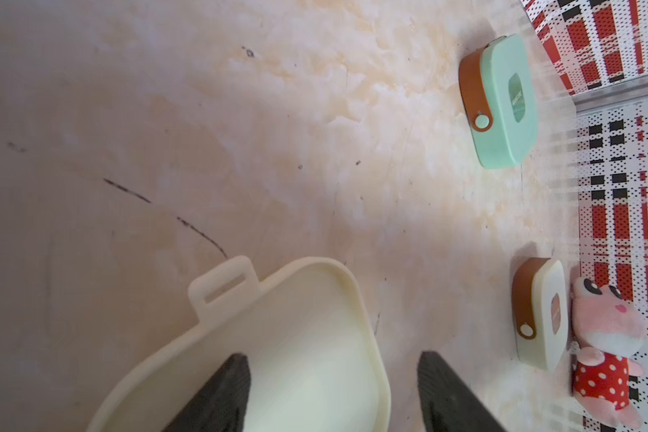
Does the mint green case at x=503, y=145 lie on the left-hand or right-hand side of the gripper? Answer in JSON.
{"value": "right"}

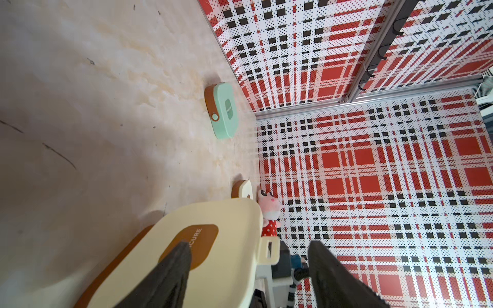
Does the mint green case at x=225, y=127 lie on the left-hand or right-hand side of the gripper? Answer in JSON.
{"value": "left"}

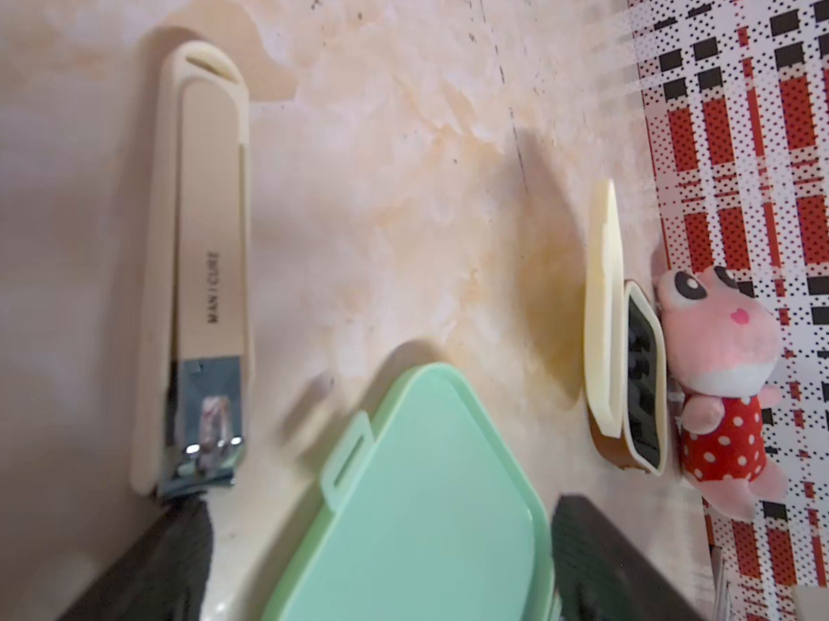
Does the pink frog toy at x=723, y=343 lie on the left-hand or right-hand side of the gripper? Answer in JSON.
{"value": "right"}

